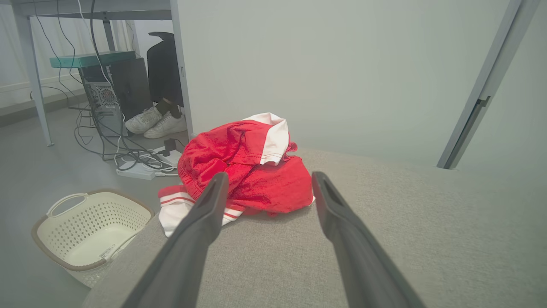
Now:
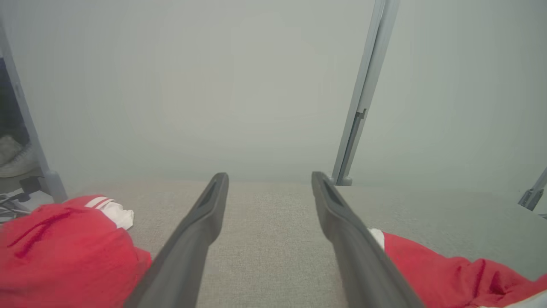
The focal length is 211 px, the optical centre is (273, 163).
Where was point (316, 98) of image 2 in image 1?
[434, 80]
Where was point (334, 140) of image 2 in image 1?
[446, 127]
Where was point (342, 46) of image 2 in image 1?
[473, 27]
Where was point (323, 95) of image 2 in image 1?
[442, 77]
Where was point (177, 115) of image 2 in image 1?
[295, 91]
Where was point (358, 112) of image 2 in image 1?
[480, 99]
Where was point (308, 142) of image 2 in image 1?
[416, 125]
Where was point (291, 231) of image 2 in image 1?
[412, 190]
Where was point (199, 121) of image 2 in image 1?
[313, 98]
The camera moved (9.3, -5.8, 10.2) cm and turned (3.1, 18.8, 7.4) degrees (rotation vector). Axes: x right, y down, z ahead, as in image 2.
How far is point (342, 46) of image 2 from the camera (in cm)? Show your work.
Same point in image 1: (473, 27)
Lens distortion: too large to triangulate
Depth ≈ 59.7 cm
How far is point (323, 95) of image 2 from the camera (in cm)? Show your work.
Same point in image 1: (442, 77)
Lens distortion: too large to triangulate
Depth ≈ 65.3 cm
